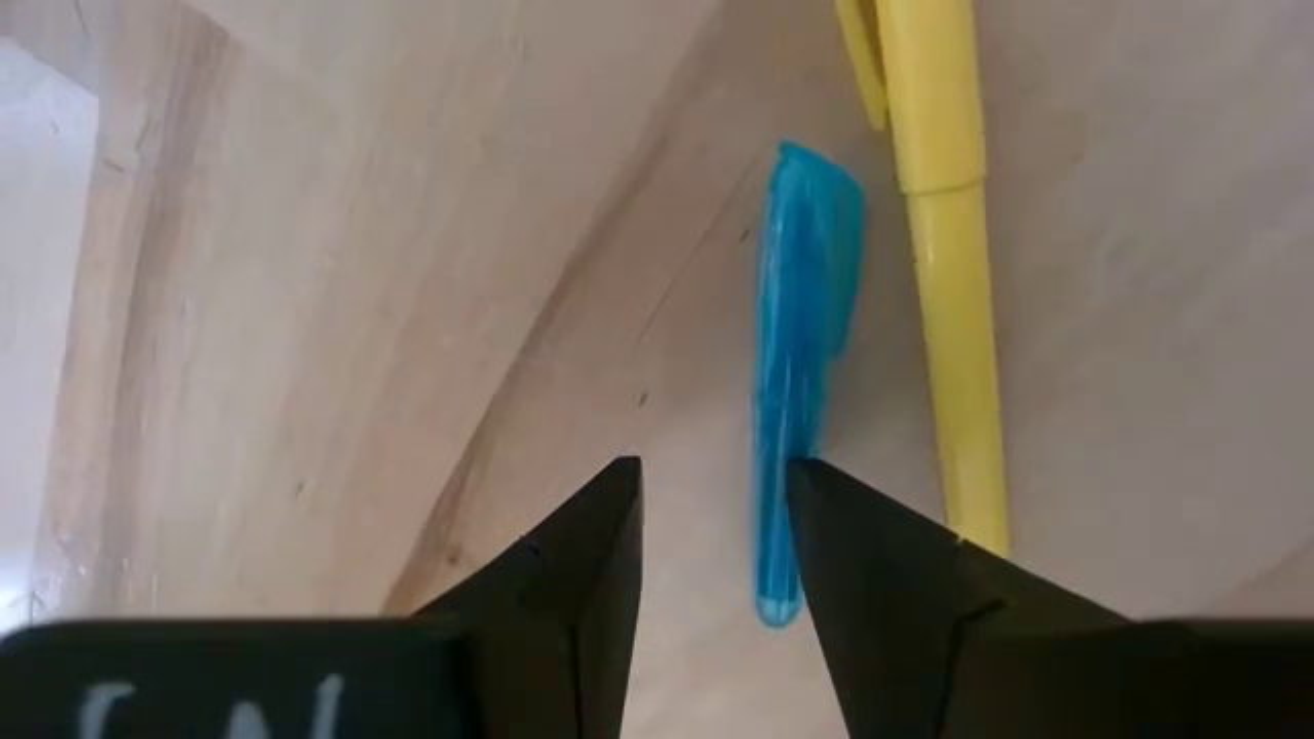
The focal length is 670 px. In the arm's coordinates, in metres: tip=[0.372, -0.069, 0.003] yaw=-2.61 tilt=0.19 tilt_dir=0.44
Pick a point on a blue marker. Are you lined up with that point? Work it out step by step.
Blue marker: pixel (799, 370)
Where the gripper would land: (734, 442)
Gap right in the picture ≈ 0.012 m
Gap up in the picture ≈ 0.018 m
Picture right, in the arm's axes = (cos(yaw), sin(yaw)) = (cos(-2.61), sin(-2.61)) = (-0.862, -0.507)
Picture up, in the arm's axes = (-sin(yaw), cos(yaw)) = (0.507, -0.862)
Move = gap right × picture right + gap up × picture up = 0.012 × (-0.862, -0.507) + 0.018 × (0.507, -0.862) = (-0.001, -0.022) m
New position = tip + move = (0.372, -0.069) + (-0.001, -0.022) = (0.371, -0.091) m
Length of the move = √((-0.001)² + (-0.022)²) = 0.022 m
Lined up (within 0.02 m)? 0.022 ≥ 0.02, so no
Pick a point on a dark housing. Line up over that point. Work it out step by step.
Dark housing: pixel (208, 688)
Where the gripper would land: (734, 442)
Gap right in the picture ≈ -0.021 m
Gap up in the picture ≈ 0.026 m, ignoring height (the point only appears below the landing spot because of the viewpoint)
Picture right, in the arm's axes = (cos(yaw), sin(yaw)) = (cos(-2.61), sin(-2.61)) = (-0.862, -0.507)
Picture up, in the arm's axes = (-sin(yaw), cos(yaw)) = (0.507, -0.862)
Move = gap right × picture right + gap up × picture up = -0.021 × (-0.862, -0.507) + 0.026 × (0.507, -0.862) = (0.031, -0.012) m
New position = tip + move = (0.372, -0.069) + (0.031, -0.012) = (0.403, -0.081) m
Length of the move = √(0.031² + (-0.012)²) = 0.033 m
Lined up already (within 0.02 m)? 0.033 ≥ 0.02, so no
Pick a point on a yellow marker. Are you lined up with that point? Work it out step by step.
Yellow marker: pixel (949, 269)
Where the gripper would land: (734, 442)
Gap right in the picture ≈ 0.032 m
Gap up in the picture ≈ 0.035 m
Picture right, in the arm's axes = (cos(yaw), sin(yaw)) = (cos(-2.61), sin(-2.61)) = (-0.862, -0.507)
Picture up, in the arm's axes = (-sin(yaw), cos(yaw)) = (0.507, -0.862)
Move = gap right × picture right + gap up × picture up = 0.032 × (-0.862, -0.507) + 0.035 × (0.507, -0.862) = (-0.010, -0.046) m
New position = tip + move = (0.372, -0.069) + (-0.010, -0.046) = (0.362, -0.115) m
Length of the move = √((-0.010)² + (-0.046)²) = 0.047 m
Lined up (within 0.02 m)? 0.047 ≥ 0.02, so no
